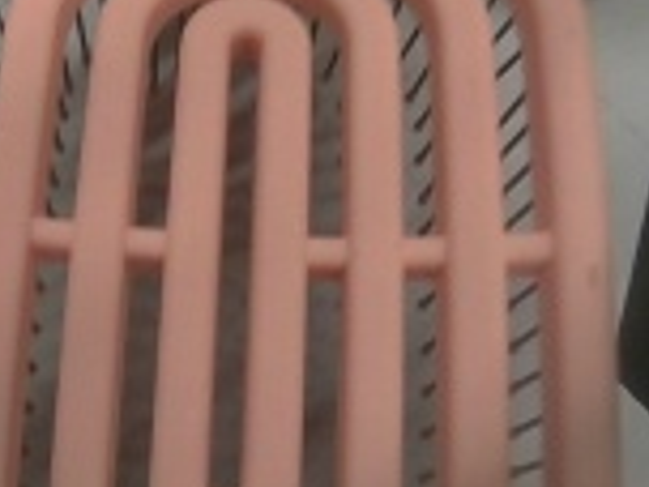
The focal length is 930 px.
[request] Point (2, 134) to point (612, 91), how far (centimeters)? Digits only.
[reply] 9.1
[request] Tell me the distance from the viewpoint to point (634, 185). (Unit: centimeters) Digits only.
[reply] 14.1
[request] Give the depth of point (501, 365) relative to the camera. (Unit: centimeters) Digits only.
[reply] 9.5
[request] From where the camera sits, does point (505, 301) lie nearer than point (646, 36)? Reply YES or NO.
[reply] YES
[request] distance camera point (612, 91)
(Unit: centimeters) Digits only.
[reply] 14.5
